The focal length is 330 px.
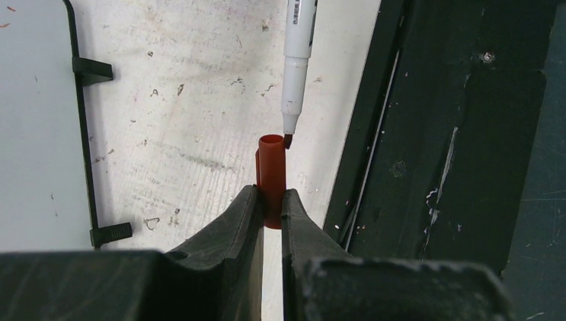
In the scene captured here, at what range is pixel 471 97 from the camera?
0.968ft

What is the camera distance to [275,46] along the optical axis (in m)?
0.30

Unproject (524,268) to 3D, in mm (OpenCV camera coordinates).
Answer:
(209, 94, 283)

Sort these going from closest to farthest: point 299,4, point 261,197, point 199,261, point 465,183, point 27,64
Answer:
point 199,261
point 299,4
point 261,197
point 27,64
point 465,183

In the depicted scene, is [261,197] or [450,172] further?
[450,172]

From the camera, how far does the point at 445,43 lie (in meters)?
0.30

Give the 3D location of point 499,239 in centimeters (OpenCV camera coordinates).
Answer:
(18.9, 6.8, 28.5)

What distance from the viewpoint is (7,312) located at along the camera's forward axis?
0.03 m

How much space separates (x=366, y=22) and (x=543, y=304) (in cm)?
29.2

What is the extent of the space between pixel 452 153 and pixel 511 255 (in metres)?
0.10

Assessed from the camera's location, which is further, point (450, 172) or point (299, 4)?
point (450, 172)

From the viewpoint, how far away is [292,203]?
0.12 metres

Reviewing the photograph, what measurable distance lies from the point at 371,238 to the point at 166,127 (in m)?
0.21

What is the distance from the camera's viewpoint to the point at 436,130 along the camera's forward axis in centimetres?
29.4

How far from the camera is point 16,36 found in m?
0.24

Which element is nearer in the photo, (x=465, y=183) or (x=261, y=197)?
(x=261, y=197)

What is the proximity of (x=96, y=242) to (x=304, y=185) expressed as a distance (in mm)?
175

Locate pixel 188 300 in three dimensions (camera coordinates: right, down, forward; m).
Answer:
(-0.013, 0.019, 0.044)

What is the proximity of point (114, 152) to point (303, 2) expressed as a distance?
0.820 ft

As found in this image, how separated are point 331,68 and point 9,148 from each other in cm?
25.7

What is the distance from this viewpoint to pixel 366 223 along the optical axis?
29.1 cm

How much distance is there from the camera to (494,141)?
0.29 metres

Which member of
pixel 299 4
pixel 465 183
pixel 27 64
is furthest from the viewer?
pixel 465 183
